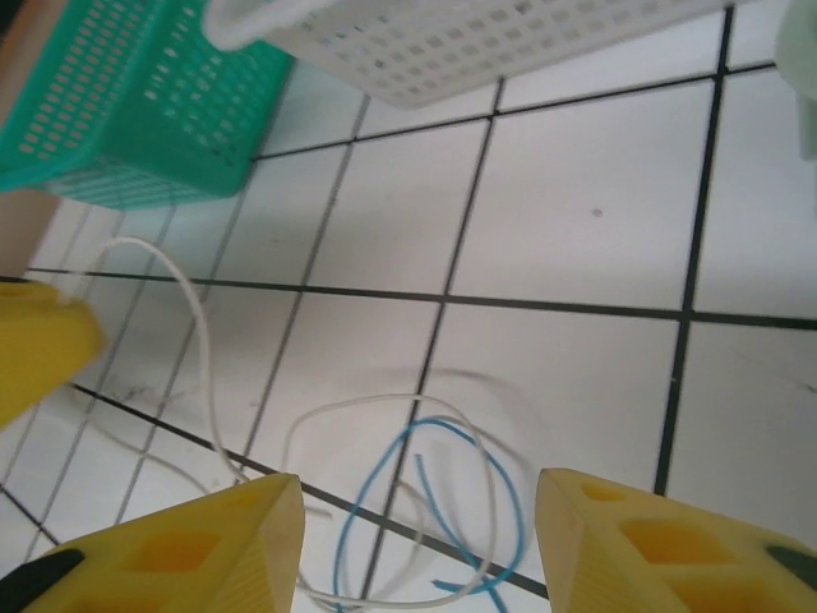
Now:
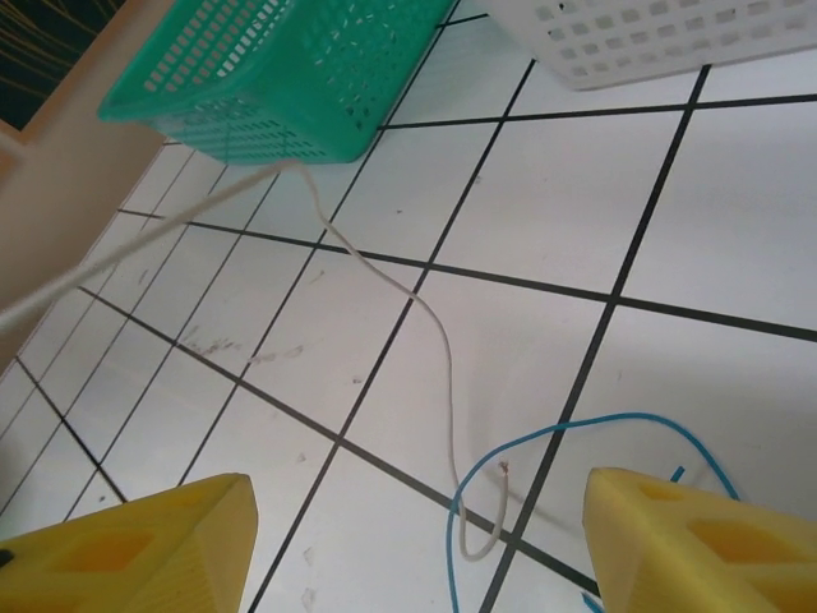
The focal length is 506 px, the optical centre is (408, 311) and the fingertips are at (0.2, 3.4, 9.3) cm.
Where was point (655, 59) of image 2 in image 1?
[454, 78]
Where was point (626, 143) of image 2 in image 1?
[446, 154]
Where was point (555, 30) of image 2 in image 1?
[362, 67]
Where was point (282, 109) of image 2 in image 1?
[148, 162]
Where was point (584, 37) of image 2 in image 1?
[388, 70]
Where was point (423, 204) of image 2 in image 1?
[292, 232]
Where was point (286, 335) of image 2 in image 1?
[191, 372]
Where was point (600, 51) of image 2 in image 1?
[407, 79]
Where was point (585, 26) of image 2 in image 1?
[383, 62]
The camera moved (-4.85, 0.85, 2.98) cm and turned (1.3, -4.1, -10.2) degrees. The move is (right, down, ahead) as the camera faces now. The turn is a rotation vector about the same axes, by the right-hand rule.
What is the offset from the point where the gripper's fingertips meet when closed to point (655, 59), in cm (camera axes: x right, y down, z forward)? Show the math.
Same point in image 1: (454, 78)
Lens distortion: small
With the camera's turn undone = (454, 78) rotated by (-1.3, 4.1, 10.2) degrees = (530, 104)
Disparity in x = 530 - 655 = -125 px
Pixels from centre = 530 - 408 = 122 px
Depth = (focal length * move right - pixels from centre * move ahead) / disparity = (506 * (-4.85) - 122 * 2.98) / (-125) = (-2454.1 - 363.56) / (-125) = -2817.66 / (-125) = 22.5 cm
Right of the camera ≈ 11.1 cm
Down from the camera ≈ -11.4 cm
From the fingertips = (right, down, depth) - fingertips = (11.1, -11.4, 22.5) - (0.2, 3.4, 9.3) = (10.9, -14.8, 13.2) cm
Between the fingers? no
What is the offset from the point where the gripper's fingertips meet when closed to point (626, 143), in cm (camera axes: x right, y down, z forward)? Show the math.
Same point in image 1: (446, 154)
Lens distortion: small
With the camera's turn undone = (446, 154) rotated by (-1.3, 4.1, 10.2) degrees = (509, 177)
Disparity in x = 509 - 626 = -117 px
Pixels from centre = 509 - 408 = 101 px
Depth = (focal length * move right - pixels from centre * move ahead) / disparity = (506 * (-4.85) - 101 * 2.98) / (-117) = (-2454.1 - 300.98) / (-117) = -2755.08 / (-117) = 23.5 cm
Right of the camera = (x - centre x) * depth / focal length = (626 - 408) * 23.5 / 506 = 10.1 cm
Down from the camera = (y - centre y) * depth / focal length = (143 - 311) * 23.5 / 506 = -7.8 cm
From the fingertips = (right, down, depth) - fingertips = (10.1, -7.8, 23.5) - (0.2, 3.4, 9.3) = (9.9, -11.2, 14.2) cm
Between the fingers? no
